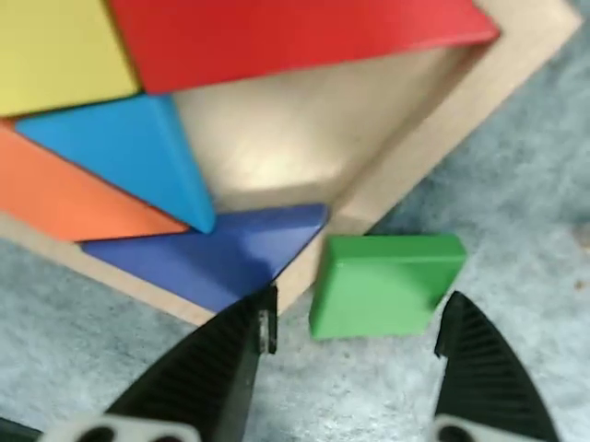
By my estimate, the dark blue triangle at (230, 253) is 10.9 cm from the camera.
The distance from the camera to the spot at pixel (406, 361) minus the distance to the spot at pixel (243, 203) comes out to 3.8 cm.
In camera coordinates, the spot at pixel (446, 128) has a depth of 8.7 cm.
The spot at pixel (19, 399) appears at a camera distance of 18.0 cm.
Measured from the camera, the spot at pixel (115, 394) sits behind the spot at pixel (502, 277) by 5.2 cm.
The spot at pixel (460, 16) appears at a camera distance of 7.3 cm.
